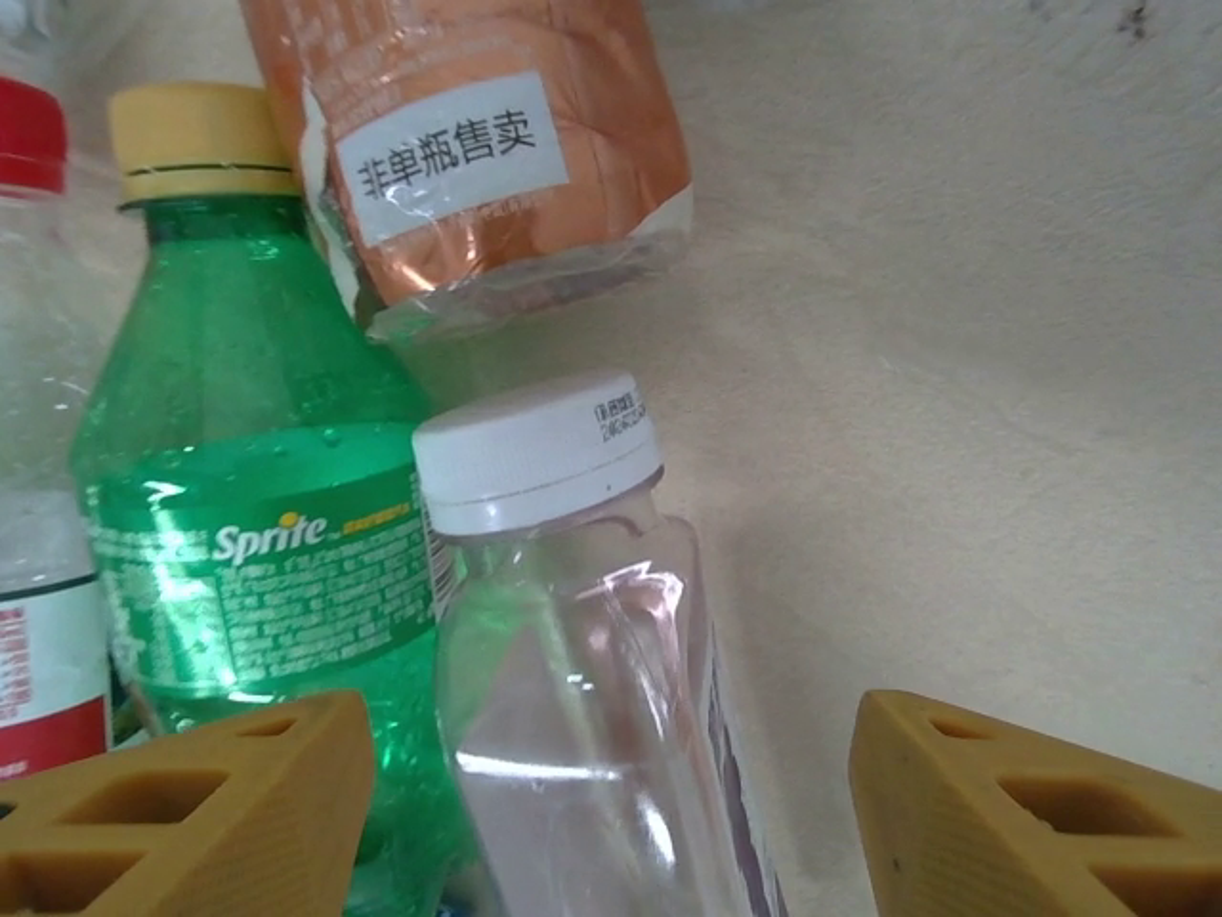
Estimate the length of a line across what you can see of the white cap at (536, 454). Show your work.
Physical size: about 3.8 cm
Edge pixels: (423, 487), (650, 422)
Apparent size = sqrt((650 - 423)^2 + (487 - 422)^2) = 236 px
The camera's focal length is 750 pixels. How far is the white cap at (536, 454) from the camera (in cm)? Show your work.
Depth = focal length * physical size / apparent size = 750 * 3.8 / 236 = 12.1 cm
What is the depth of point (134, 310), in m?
0.12
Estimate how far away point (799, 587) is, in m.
0.17
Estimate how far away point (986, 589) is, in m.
0.16
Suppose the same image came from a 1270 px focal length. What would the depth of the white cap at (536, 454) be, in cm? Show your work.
Depth = focal length * physical size / apparent size = 1270 * 3.8 / 236 = 20.4 cm
